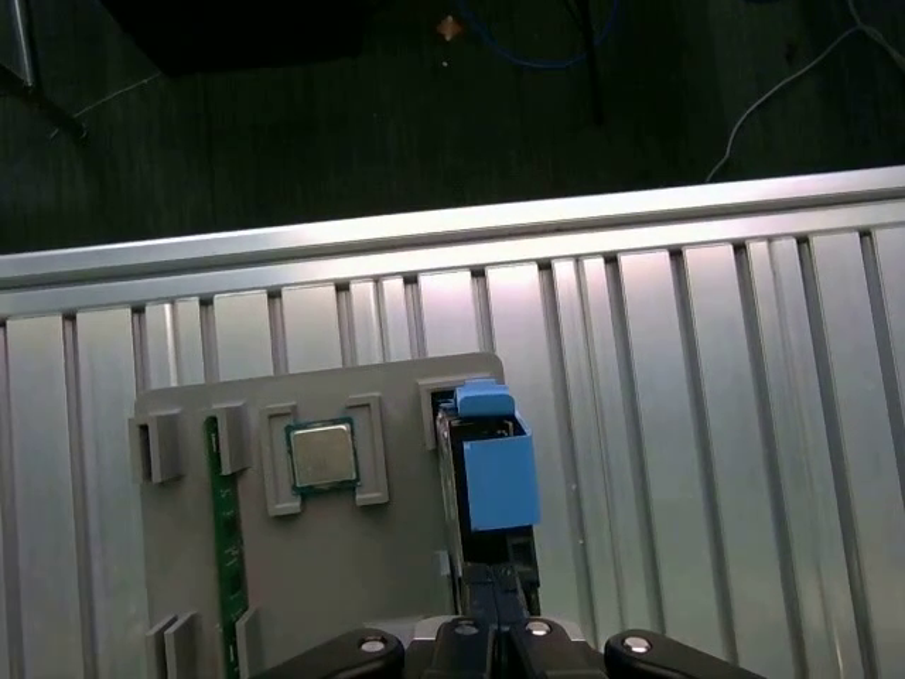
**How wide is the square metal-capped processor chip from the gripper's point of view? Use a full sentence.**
A grasp on the square metal-capped processor chip requires a jaw opening of about 3.4cm.

